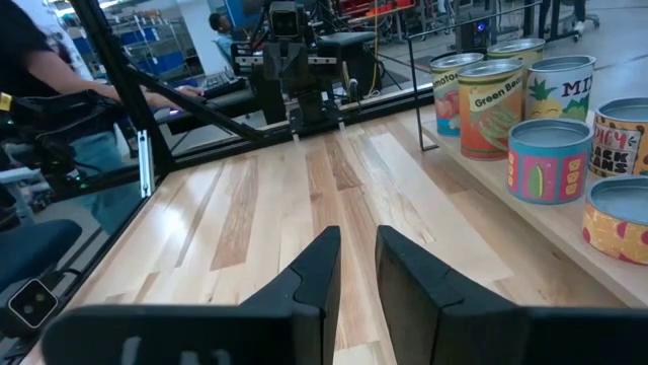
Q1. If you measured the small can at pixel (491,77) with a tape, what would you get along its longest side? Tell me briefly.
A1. around 11 centimetres

